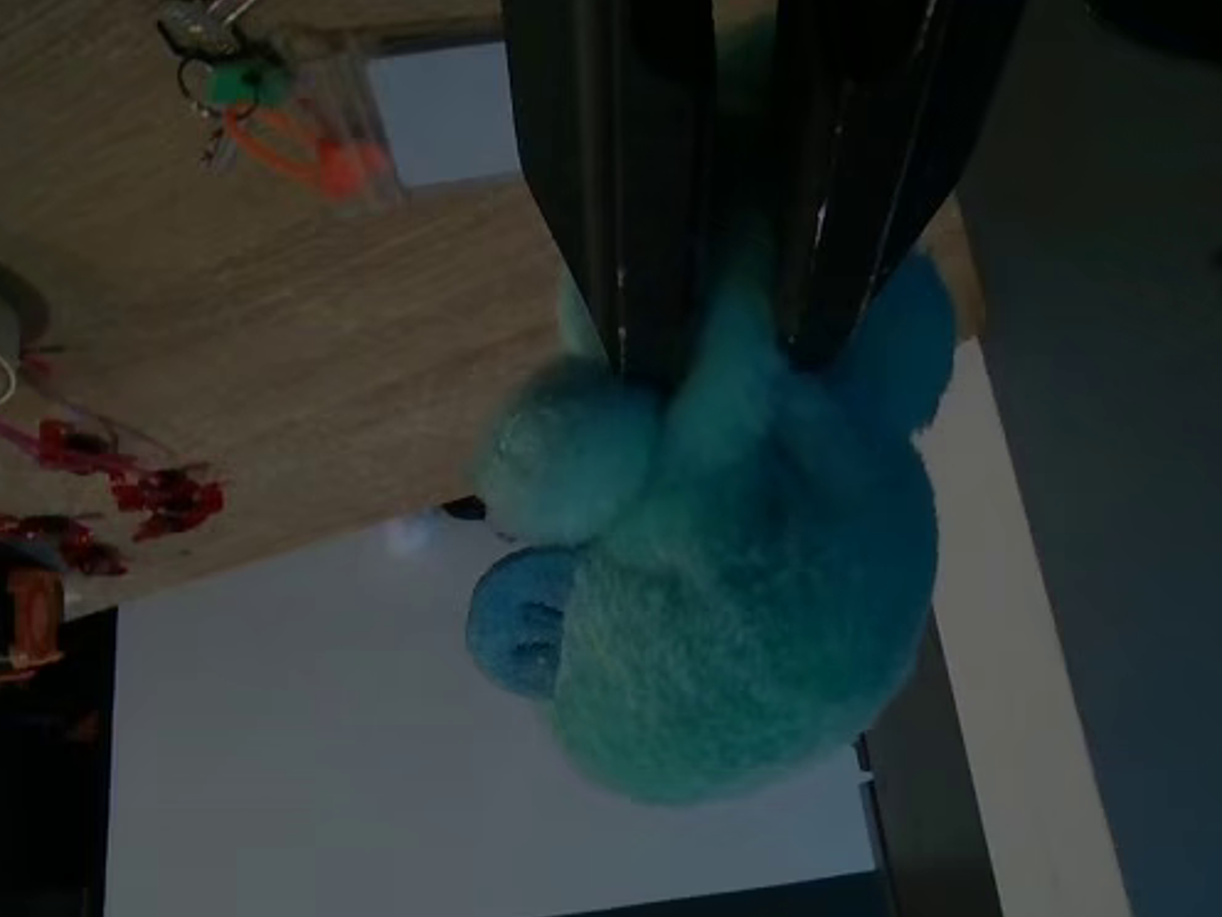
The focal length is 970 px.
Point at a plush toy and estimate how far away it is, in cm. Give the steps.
Location: (710, 610)
Endpoints: (566, 353), (934, 544)
Size in pixels = sqrt((934 - 566)**2 + (544 - 353)**2) = 415 px
Actual size ~ 4.4 cm
Depth = focal length * actual size / size in pixels = 970 * 4.4 / 415 = 10.3 cm
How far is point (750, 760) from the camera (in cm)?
10.3
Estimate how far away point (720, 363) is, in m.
0.091
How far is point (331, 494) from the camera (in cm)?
57.6
